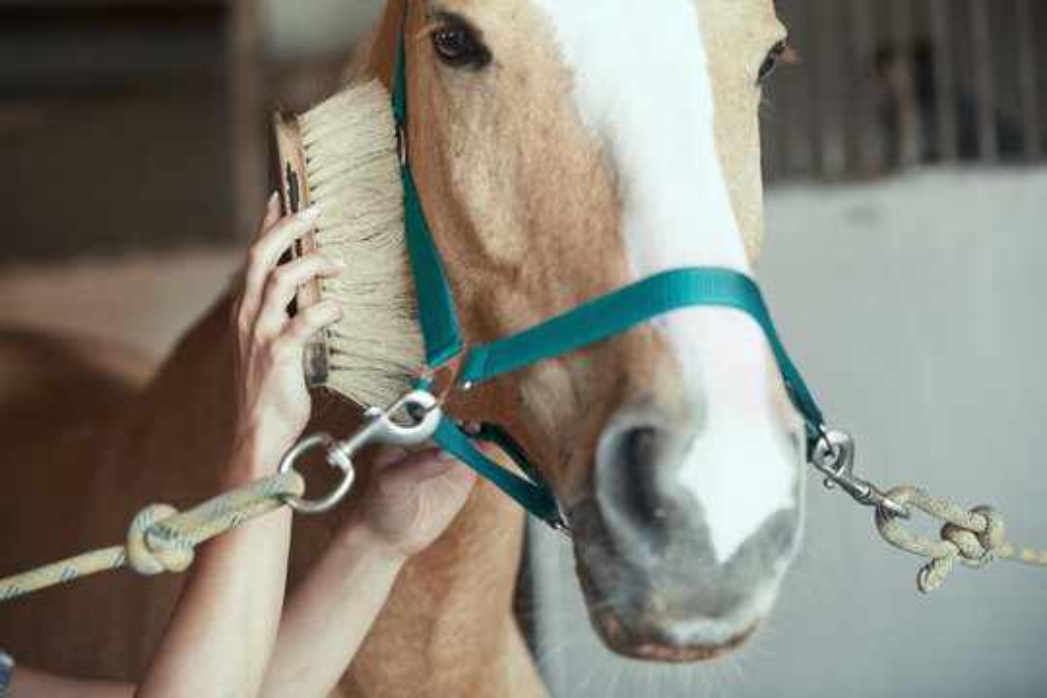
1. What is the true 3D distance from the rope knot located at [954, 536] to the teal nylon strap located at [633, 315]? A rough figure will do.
0.31m.
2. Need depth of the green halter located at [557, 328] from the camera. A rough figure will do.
0.93m.
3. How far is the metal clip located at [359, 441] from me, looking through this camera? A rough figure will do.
0.94m.
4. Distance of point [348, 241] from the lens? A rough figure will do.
1.07m.
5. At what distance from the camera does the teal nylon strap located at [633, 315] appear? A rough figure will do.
0.89m.
